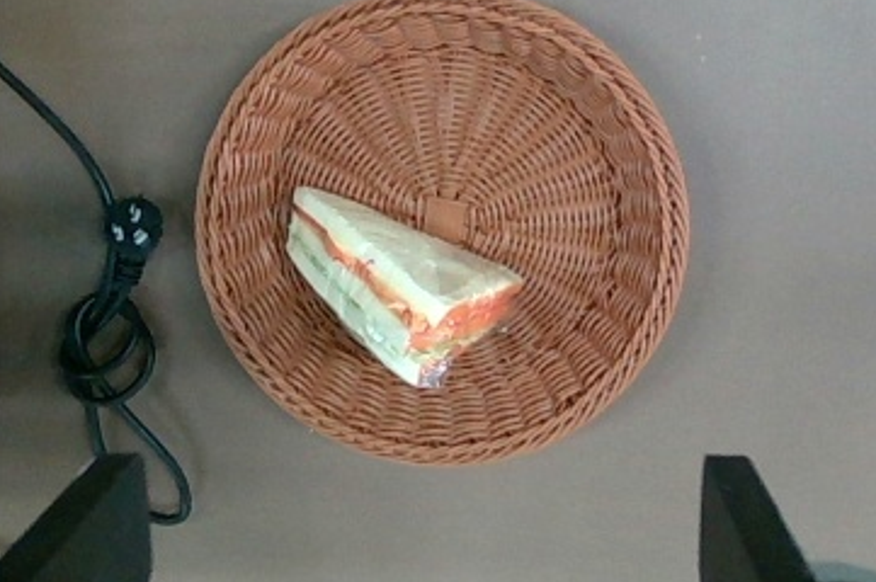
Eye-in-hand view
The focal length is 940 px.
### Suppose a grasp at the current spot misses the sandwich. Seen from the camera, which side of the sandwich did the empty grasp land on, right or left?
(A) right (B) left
(A)

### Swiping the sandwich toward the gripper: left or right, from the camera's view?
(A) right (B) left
(A)

